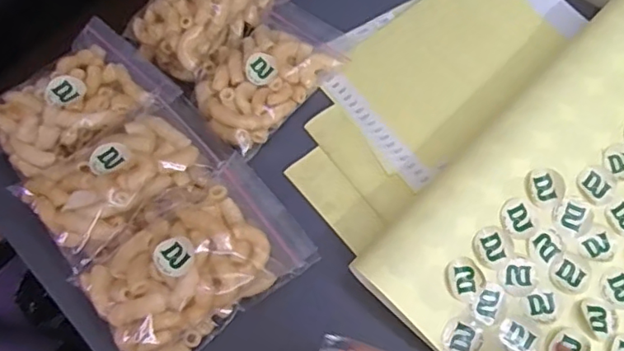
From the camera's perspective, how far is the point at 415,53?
0.499 m

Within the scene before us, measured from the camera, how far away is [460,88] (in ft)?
1.544

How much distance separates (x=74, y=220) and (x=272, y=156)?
0.156 meters

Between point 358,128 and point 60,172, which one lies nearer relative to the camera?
point 60,172

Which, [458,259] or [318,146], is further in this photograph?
[318,146]

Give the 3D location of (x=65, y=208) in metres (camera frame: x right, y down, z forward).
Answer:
(-0.173, 0.024, 0.414)

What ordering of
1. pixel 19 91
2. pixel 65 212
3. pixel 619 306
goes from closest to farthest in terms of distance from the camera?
pixel 619 306, pixel 65 212, pixel 19 91

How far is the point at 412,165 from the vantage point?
0.446m

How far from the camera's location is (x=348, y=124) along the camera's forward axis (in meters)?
0.479

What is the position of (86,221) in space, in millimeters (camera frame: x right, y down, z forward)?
(-159, 33, 414)

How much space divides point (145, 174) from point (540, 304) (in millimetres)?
293

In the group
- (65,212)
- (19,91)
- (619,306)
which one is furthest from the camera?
(19,91)

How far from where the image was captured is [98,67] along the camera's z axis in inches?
18.54

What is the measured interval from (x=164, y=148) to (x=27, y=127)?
10.8 centimetres

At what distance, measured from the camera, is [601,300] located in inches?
14.38

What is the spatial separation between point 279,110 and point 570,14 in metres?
0.273

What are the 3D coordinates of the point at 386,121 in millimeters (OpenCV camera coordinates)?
(63, -46, 473)

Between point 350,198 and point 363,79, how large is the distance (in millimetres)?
114

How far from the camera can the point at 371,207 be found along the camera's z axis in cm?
44.1

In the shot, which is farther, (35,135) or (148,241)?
(35,135)

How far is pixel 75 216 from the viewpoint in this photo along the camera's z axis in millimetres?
417

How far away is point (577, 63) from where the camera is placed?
41.1cm

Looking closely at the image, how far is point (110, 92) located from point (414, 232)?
274mm
